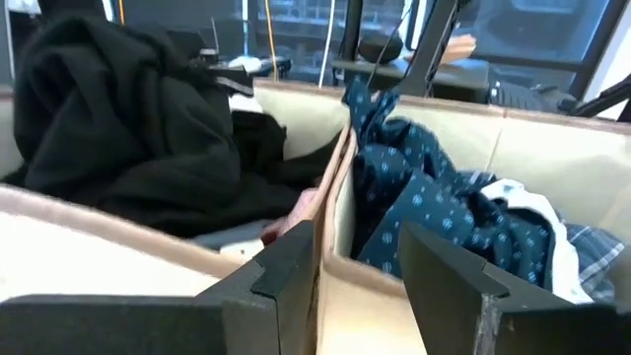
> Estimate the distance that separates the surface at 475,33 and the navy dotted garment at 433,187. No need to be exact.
Roughly 3.01 m in a straight line.
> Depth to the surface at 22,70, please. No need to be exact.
It's 0.19 m away.
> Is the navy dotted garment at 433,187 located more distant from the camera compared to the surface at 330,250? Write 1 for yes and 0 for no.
1
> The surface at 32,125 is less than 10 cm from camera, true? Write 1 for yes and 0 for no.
0
